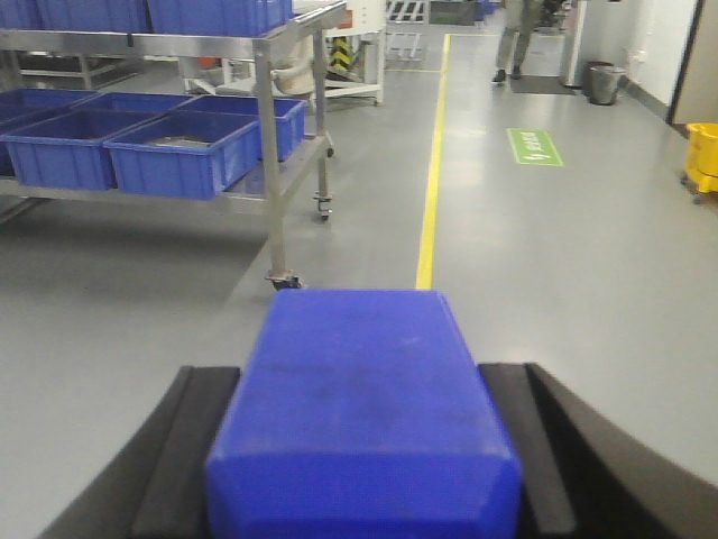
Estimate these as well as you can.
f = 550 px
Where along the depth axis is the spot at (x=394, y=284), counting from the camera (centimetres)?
205.1

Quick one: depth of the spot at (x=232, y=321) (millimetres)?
1839

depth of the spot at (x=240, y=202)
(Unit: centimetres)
177.7

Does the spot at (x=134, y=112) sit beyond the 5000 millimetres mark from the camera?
no

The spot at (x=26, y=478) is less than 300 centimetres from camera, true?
yes

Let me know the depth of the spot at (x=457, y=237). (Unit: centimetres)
238.3

